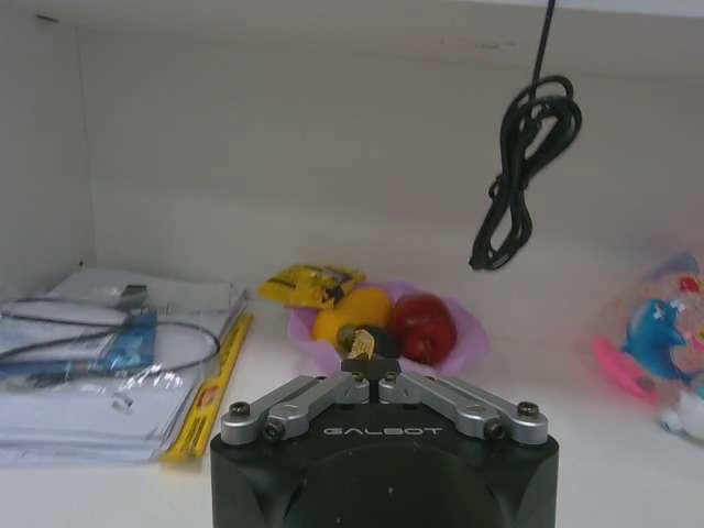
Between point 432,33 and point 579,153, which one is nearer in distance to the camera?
point 432,33

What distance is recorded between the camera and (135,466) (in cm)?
29.7

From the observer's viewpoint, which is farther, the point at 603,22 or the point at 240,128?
the point at 240,128

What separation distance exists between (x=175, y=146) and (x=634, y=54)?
485mm

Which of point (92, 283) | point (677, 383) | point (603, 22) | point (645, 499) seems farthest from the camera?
point (92, 283)

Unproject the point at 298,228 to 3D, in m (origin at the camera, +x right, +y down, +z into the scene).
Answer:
(-0.061, -0.050, 0.546)

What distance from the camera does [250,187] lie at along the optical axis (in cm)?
54.0

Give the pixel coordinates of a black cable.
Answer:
[527, 165]

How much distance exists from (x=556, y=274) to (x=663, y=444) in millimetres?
204

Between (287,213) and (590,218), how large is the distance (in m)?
0.356

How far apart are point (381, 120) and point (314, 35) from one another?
12.2cm

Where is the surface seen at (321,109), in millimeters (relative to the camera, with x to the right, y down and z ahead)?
(-29, -182, 496)

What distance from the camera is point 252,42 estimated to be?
477 millimetres

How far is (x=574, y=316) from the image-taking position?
0.528 m

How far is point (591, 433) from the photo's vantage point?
0.383m

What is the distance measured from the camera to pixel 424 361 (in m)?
0.437

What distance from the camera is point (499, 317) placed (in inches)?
21.36

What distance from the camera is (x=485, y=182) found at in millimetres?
493
